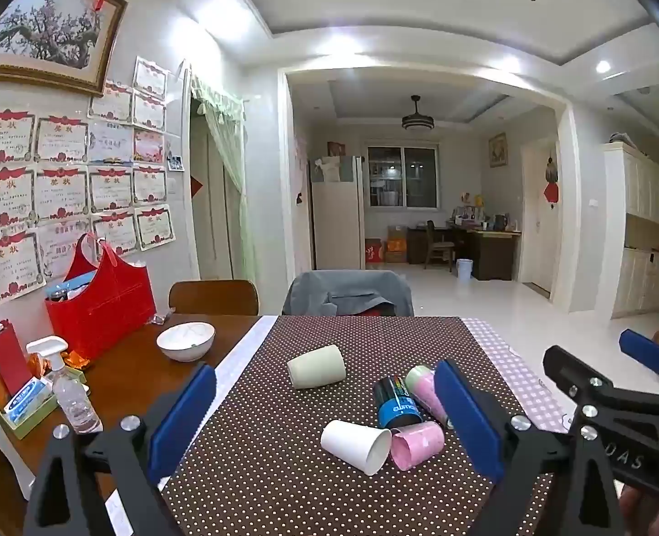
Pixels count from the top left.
Give the depth of the spot at pixel [408, 214] relative to the camera. I need it in metres.
4.99 metres
What's the distance between the spot at pixel [354, 425] and the spot at pixel [270, 230]? I need it in metres.
2.26 metres
Need the closer of the spot at pixel [413, 197] and the spot at pixel [270, 230] to the camera.
the spot at pixel [270, 230]
Camera-wise, the spot at pixel [354, 425] or the spot at pixel [539, 146], which is closer?
the spot at pixel [354, 425]
distance camera the spot at pixel [521, 126]
I need it in metres.
3.00 metres
